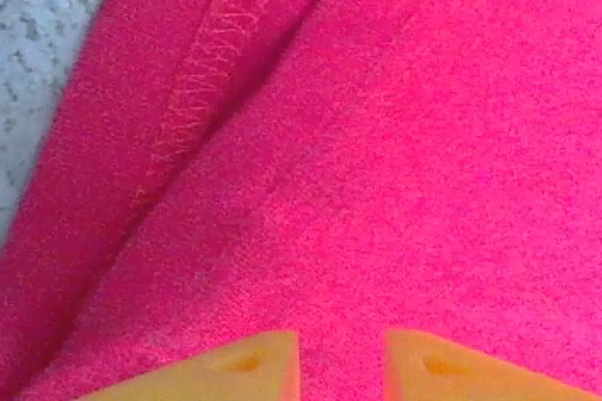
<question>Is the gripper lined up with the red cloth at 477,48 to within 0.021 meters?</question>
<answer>Nope</answer>
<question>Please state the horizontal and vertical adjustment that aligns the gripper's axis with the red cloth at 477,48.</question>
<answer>Right by 0.023 meters, up by 0.032 meters</answer>
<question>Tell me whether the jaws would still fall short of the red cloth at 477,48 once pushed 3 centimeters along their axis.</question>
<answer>Yep</answer>
